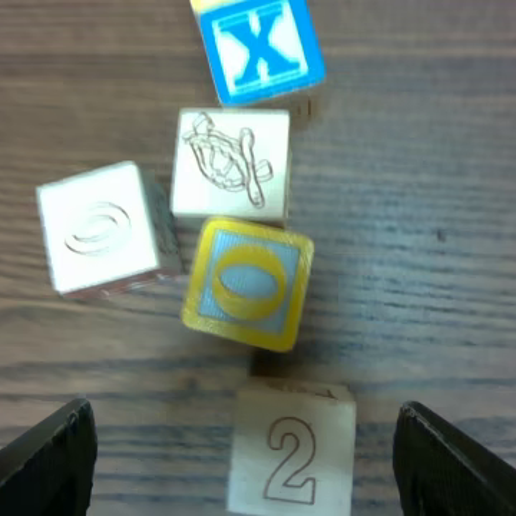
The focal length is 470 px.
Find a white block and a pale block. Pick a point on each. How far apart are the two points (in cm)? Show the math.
White block: at (293, 459), depth: about 11.3 cm
Pale block: at (232, 164), depth: about 12.4 cm
Difference across the image: about 7.6 cm
Depth difference = 12.4 - 11.3 = 1.1 cm
Straight-line distance = sqrt(difference across the image^2 + depth difference^2) = sqrt(7.6^2 + 1.1^2) = 7.7 cm
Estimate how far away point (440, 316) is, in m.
0.142
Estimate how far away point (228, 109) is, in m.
0.127
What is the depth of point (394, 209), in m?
0.147
